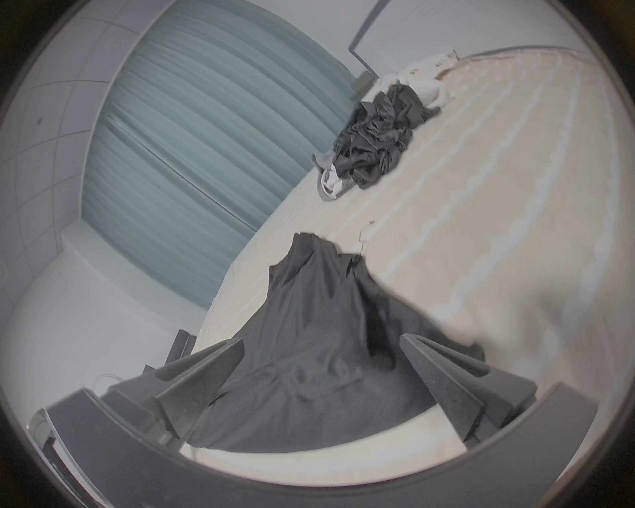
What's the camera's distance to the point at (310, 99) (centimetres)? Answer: 116.5cm
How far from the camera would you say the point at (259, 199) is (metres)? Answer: 1.553m
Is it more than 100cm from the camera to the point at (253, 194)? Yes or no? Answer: yes
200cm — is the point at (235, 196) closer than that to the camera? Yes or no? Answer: yes
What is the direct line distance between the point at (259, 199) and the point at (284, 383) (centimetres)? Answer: 160.8cm
